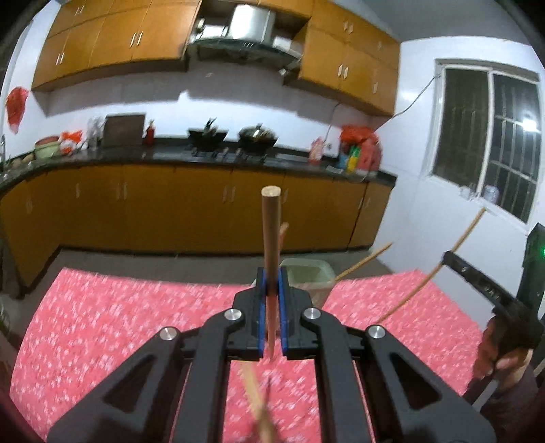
Find out if the wooden chopstick near <271, 232> is farther than 36mm from the camera
Reply YES or NO.
YES
So how far is pixel <116, 332> from the table near <136, 307>?
Around 81mm.
So how far away from us is the pale utensil holder near <308, 273> in this picture?
Roughly 378mm from the viewpoint.
What's the straight distance from the pale utensil holder near <308, 273> over to the wooden chopstick near <271, 232>?
Roughly 311mm.
Determine whether pixel <178, 137> is positioned farther from the camera than pixel <191, 326>. Reply YES or NO.
YES
Distance between pixel <257, 263> and pixel <178, 137> please
Just about 1284mm.
